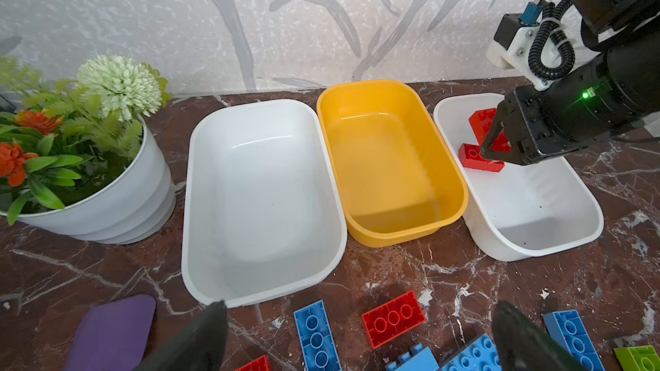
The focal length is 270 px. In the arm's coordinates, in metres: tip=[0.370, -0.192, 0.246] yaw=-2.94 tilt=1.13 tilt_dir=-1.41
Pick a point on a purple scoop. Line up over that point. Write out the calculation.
Purple scoop: at (109, 343)
Going straight down, the gripper lands at: (335, 363)
Offset right in the picture ≈ -0.216 m
Offset up in the picture ≈ 0.013 m
Picture right, in the arm's axes = (cos(yaw), sin(yaw)) = (cos(-2.94), sin(-2.94)) = (-0.980, -0.200)
Picture up, in the arm's axes = (-sin(yaw), cos(yaw)) = (0.200, -0.980)
Move = offset right × picture right + offset up × picture up = -0.216 × (-0.980, -0.200) + 0.013 × (0.200, -0.980) = (0.214, 0.030) m
Target = tip + move = (0.370, -0.192) + (0.214, 0.030) = (0.584, -0.162) m
Distance to move = √(0.214² + 0.030²) = 0.216 m
Already lined up (within 0.02 m)? 0.216 ≥ 0.02, so no
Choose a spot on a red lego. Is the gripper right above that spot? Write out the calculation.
Red lego: at (396, 316)
Going straight down, the gripper lands at: (335, 363)
Offset right in the picture ≈ 0.064 m
Offset up in the picture ≈ 0.039 m
Picture right, in the arm's axes = (cos(yaw), sin(yaw)) = (cos(-2.94), sin(-2.94)) = (-0.980, -0.200)
Picture up, in the arm's axes = (-sin(yaw), cos(yaw)) = (0.200, -0.980)
Move = offset right × picture right + offset up × picture up = 0.064 × (-0.980, -0.200) + 0.039 × (0.200, -0.980) = (-0.055, -0.051) m
Target = tip + move = (0.370, -0.192) + (-0.055, -0.051) = (0.315, -0.243) m
Distance to move = √((-0.055)² + (-0.051)²) = 0.075 m
Lined up (within 0.02 m)? 0.075 ≥ 0.02, so no
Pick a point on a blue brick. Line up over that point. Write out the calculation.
Blue brick: at (314, 332)
Going straight down, the gripper lands at: (335, 363)
Offset right in the picture ≈ -0.022 m
Offset up in the picture ≈ 0.025 m
Picture right, in the arm's axes = (cos(yaw), sin(yaw)) = (cos(-2.94), sin(-2.94)) = (-0.980, -0.200)
Picture up, in the arm's axes = (-sin(yaw), cos(yaw)) = (0.200, -0.980)
Move = offset right × picture right + offset up × picture up = -0.022 × (-0.980, -0.200) + 0.025 × (0.200, -0.980) = (0.027, -0.020) m
Target = tip + move = (0.370, -0.192) + (0.027, -0.020) = (0.397, -0.212) m
Distance to move = √(0.027² + (-0.020)²) = 0.034 m
Already lined up (within 0.02 m)? 0.034 ≥ 0.02, so no
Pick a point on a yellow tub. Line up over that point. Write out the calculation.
Yellow tub: at (401, 186)
Going straight down, the gripper lands at: (335, 363)
Offset right in the picture ≈ 0.090 m
Offset up in the picture ≈ 0.206 m
Picture right, in the arm's axes = (cos(yaw), sin(yaw)) = (cos(-2.94), sin(-2.94)) = (-0.980, -0.200)
Picture up, in the arm's axes = (-sin(yaw), cos(yaw)) = (0.200, -0.980)
Move = offset right × picture right + offset up × picture up = 0.090 × (-0.980, -0.200) + 0.206 × (0.200, -0.980) = (-0.047, -0.220) m
Target = tip + move = (0.370, -0.192) + (-0.047, -0.220) = (0.323, -0.412) m
Distance to move = √((-0.047)² + (-0.220)²) = 0.225 m
Already lined up (within 0.02 m)? 0.225 ≥ 0.02, so no
